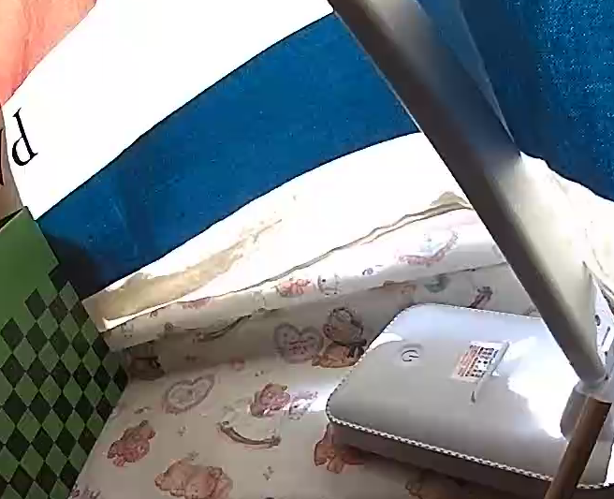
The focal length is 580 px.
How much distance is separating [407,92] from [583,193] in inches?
2.29

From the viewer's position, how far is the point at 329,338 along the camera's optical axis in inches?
12.17

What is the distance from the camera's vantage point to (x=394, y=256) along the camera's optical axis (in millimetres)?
293

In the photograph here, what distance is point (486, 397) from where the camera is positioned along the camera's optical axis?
8.16 inches

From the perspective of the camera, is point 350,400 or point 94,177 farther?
point 94,177

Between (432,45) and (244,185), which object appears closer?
(432,45)

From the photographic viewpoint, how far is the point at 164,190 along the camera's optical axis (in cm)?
30.2

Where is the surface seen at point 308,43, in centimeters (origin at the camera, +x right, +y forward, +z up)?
(-0.3, 24.3, 9.1)

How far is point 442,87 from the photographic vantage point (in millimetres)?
161

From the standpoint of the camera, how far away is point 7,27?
0.297 meters

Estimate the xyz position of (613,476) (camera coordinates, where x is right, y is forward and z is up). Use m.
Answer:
(0.100, 0.158, -0.072)

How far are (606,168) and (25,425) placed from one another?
284mm

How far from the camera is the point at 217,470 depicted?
25.7cm

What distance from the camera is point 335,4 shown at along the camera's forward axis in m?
0.160

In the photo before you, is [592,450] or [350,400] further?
[350,400]

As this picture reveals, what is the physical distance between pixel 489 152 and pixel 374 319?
0.153m

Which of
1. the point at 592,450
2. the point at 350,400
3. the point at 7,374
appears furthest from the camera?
the point at 7,374

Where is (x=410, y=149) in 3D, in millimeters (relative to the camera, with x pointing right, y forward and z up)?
(45, 253, 46)

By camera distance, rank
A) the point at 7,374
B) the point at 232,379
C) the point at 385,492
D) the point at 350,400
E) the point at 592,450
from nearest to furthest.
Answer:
the point at 592,450, the point at 385,492, the point at 350,400, the point at 7,374, the point at 232,379

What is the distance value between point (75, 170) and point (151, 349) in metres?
0.120

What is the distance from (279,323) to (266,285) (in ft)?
0.074

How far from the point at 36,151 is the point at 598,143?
312 mm

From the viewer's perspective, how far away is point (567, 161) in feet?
0.465
